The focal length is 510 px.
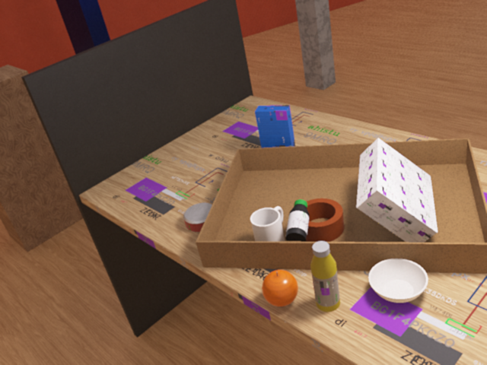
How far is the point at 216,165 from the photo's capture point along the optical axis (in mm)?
1533

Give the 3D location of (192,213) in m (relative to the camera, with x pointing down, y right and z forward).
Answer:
(0.077, -0.127, 1.283)

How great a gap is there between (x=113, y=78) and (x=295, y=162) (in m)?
0.589

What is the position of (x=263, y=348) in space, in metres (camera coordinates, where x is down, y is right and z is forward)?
(0.559, 0.068, 1.722)

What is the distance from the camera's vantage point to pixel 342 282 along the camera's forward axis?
104.2cm

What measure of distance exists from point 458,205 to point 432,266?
230 millimetres

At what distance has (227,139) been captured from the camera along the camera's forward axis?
166.1 centimetres

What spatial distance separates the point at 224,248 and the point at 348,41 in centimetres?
334.1

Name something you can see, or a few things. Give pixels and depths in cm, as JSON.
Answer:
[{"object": "mug", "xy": [269, 230], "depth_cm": 111.3}]

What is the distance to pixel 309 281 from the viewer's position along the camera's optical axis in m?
1.061

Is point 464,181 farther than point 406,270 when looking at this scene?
Yes

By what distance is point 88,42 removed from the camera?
275.9 cm

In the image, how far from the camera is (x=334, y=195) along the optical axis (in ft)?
4.237

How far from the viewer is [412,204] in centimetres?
106.1

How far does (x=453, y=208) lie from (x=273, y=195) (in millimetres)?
436

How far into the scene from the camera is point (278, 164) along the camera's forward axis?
1432 mm

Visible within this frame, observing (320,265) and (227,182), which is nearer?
(320,265)

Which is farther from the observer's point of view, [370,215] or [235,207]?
[235,207]
